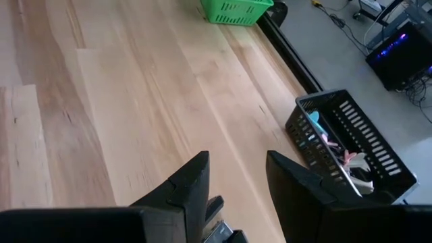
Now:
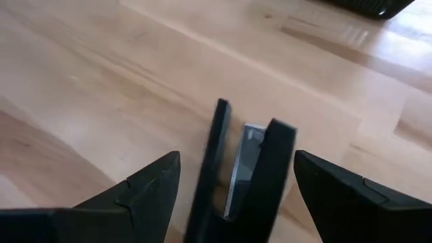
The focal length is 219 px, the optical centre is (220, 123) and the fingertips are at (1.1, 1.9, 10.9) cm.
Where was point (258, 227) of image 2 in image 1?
out of view
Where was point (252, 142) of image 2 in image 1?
[221, 236]
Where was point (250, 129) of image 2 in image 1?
[223, 226]
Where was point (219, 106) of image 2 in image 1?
[215, 201]
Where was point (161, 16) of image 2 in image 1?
[215, 108]
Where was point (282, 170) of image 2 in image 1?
out of view
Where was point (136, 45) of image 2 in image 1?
[188, 113]
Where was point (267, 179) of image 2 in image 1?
out of view
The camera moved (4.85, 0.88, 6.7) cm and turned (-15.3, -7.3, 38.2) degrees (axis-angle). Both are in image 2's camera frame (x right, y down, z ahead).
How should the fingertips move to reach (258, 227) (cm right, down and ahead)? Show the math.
Match in image 1: out of view, so can't triangulate
Depth ≈ 11.6 cm
Right of the camera = (x - centre x) × depth / focal length = (258 - 220) × 11.6 / 219 = 2.0 cm
Down from the camera = (y - centre y) × depth / focal length = (227 - 123) × 11.6 / 219 = 5.5 cm
From the fingertips = (right, down, depth) - fingertips = (2.0, 5.5, 11.6) - (1.1, 1.9, 10.9) = (0.9, 3.6, 0.7) cm
If I closed now, would that point be between the fingertips? no
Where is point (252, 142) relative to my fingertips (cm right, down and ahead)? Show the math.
Match in image 1: (221, 236)
Lens distortion: small
Corrected for the turn = (221, 236) rotated by (15.3, 7.3, -38.2) degrees = (294, 144)
Shift in x = 294 - 252 = 42 px
Pixels from centre = 294 - 220 = 74 px
Depth = (focal length × move right - pixels from centre × move ahead) / shift = (219 × 4.85 - 74 × 6.7) / 42 = (1062.15 - 495.8) / 42 = 566.35 / 42 = 13.5 cm
Right of the camera = (x - centre x) × depth / focal length = (252 - 220) × 13.5 / 219 = 2.0 cm
Down from the camera = (y - centre y) × depth / focal length = (142 - 123) × 13.5 / 219 = 1.2 cm
From the fingertips = (right, down, depth) - fingertips = (2.0, 1.2, 13.5) - (1.1, 1.9, 10.9) = (0.9, -0.7, 2.6) cm
If I closed now, would that point be between the fingertips? no
